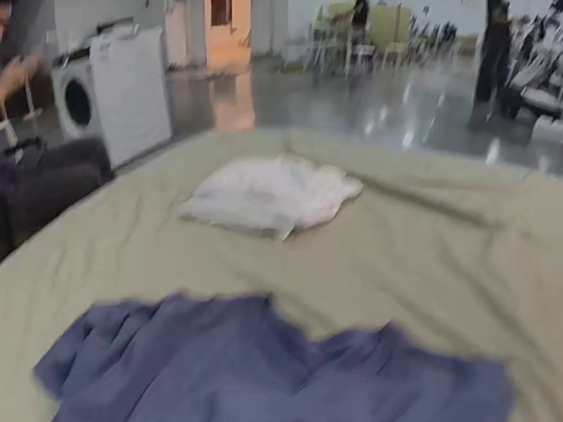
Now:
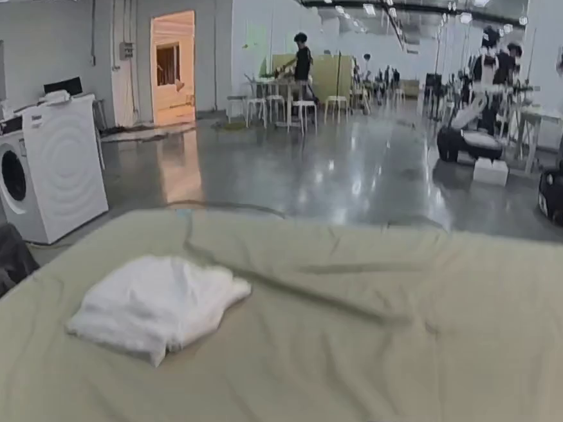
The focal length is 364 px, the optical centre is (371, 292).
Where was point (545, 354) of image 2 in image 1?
out of view
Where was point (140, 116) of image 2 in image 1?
[194, 56]
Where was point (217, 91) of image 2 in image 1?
[274, 34]
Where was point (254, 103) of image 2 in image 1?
[311, 48]
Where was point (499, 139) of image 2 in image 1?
[559, 101]
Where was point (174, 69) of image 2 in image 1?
[227, 13]
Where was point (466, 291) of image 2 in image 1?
[549, 214]
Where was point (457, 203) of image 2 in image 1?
[513, 158]
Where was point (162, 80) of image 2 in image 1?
[216, 23]
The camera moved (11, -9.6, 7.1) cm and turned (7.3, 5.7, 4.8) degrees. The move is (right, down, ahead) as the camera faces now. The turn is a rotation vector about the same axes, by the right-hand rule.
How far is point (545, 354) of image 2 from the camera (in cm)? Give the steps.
In image 1: out of view, so can't triangulate
Depth: about 52.4 cm
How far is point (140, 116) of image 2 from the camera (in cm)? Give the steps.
In image 1: (194, 56)
Lens distortion: too large to triangulate
Depth: about 568.0 cm
